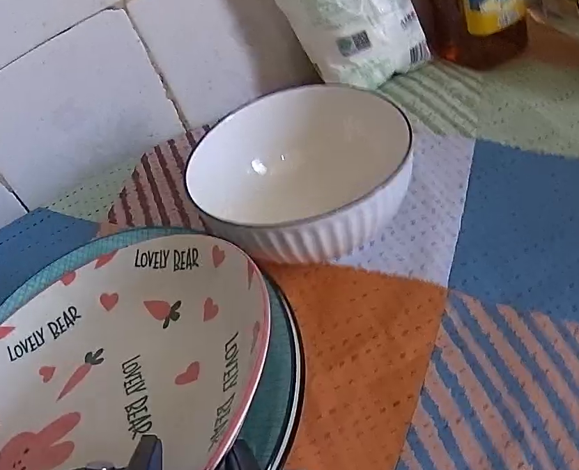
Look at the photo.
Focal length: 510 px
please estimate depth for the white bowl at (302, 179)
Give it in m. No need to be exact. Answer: 0.30 m
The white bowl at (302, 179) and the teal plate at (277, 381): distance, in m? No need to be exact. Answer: 0.14 m
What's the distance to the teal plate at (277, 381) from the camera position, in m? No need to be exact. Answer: 0.18 m
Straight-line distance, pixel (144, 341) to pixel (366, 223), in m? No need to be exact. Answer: 0.11 m
